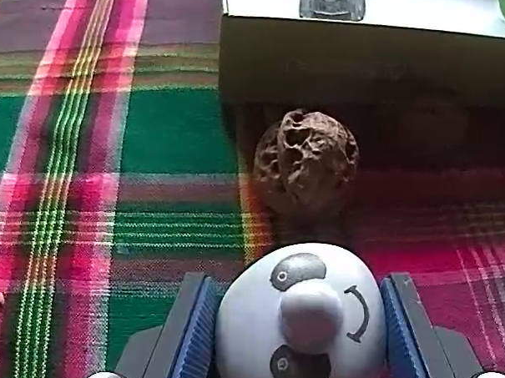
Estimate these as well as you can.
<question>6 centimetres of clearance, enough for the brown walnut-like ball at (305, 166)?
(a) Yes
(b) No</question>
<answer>(a) Yes</answer>
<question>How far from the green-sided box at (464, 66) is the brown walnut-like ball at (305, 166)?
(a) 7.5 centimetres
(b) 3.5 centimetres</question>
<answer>(a) 7.5 centimetres</answer>
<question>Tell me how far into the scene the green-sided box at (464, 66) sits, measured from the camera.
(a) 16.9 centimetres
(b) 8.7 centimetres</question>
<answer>(a) 16.9 centimetres</answer>
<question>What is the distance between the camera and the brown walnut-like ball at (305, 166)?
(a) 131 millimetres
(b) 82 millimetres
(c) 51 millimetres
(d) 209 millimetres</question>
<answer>(a) 131 millimetres</answer>
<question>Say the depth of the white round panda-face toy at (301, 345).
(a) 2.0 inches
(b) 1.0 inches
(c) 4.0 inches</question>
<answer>(c) 4.0 inches</answer>
